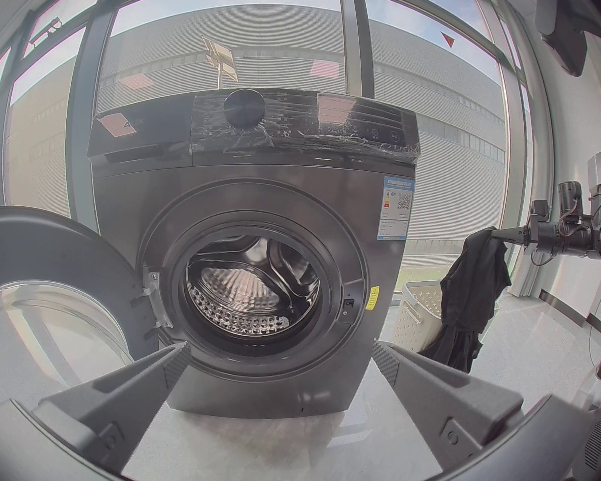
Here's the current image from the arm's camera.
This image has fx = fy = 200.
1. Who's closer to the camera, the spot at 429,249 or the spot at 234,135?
The spot at 234,135
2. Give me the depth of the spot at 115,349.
6.7 in
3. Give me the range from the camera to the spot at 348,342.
16.1 in
